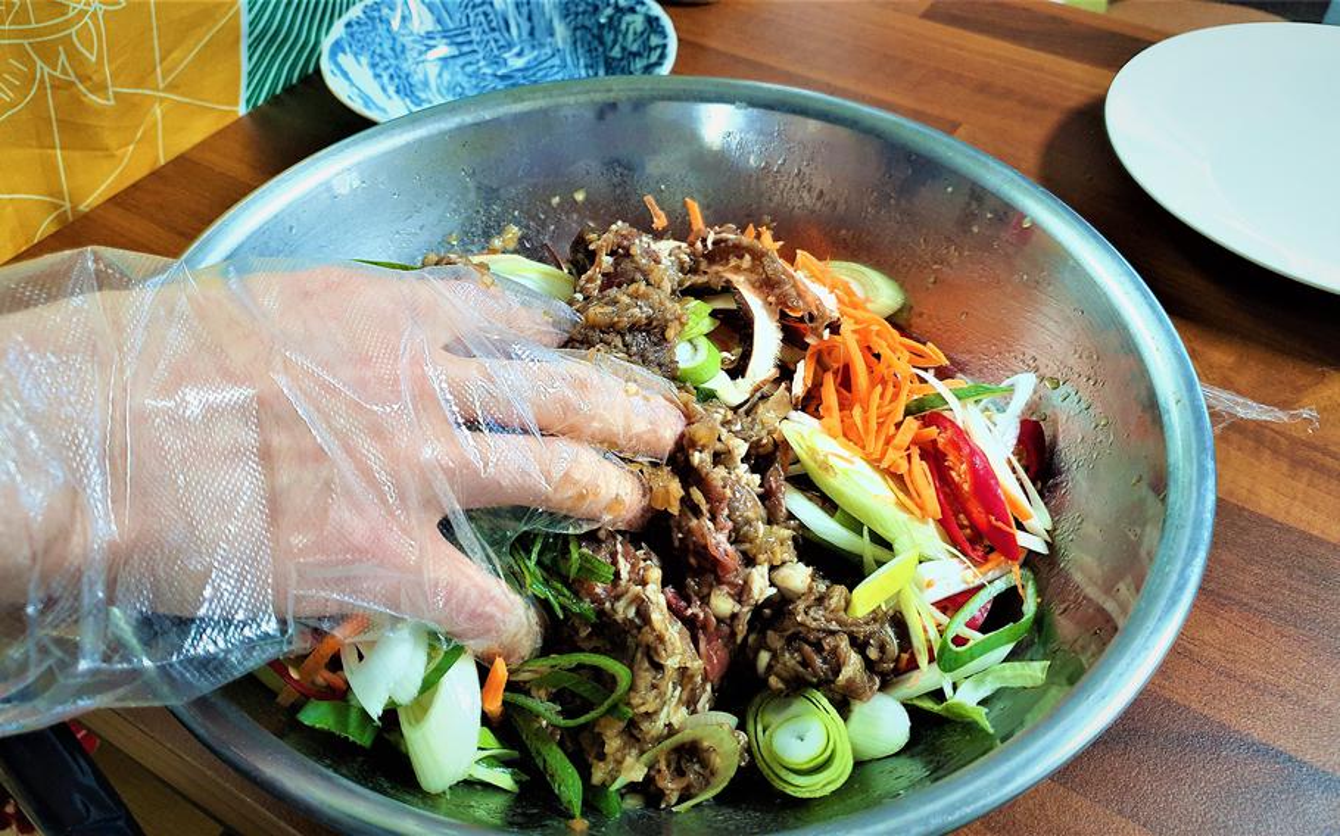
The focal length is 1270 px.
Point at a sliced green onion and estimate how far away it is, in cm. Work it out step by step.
Position in the image: (860, 489)
Endpoints: (782, 421), (946, 557)
Apparent size = √((946 − 782)² + (557 − 421)²) = 213 px
Actual size ≈ 6.9 cm
Depth = focal length × actual size ÷ apparent size = 1270 × 6.9 ÷ 213 = 41.1 cm
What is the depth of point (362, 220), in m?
0.483
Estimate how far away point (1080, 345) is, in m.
0.438
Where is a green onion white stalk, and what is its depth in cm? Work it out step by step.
Position in the image: (443, 727)
Endpoints: (427, 791), (463, 654)
Apparent size = √((463 − 427)² + (791 − 654)²) = 142 px
Actual size ≈ 4.0 cm
Depth = focal length × actual size ÷ apparent size = 1270 × 4.0 ÷ 142 = 35.8 cm
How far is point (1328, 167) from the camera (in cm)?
55.5
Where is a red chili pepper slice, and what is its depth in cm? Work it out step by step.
Position in the image: (968, 492)
Endpoints: (932, 412), (1007, 560)
Apparent size = √((1007 − 932)² + (560 − 412)²) = 166 px
Actual size ≈ 5.5 cm
Depth = focal length × actual size ÷ apparent size = 1270 × 5.5 ÷ 166 = 42.1 cm
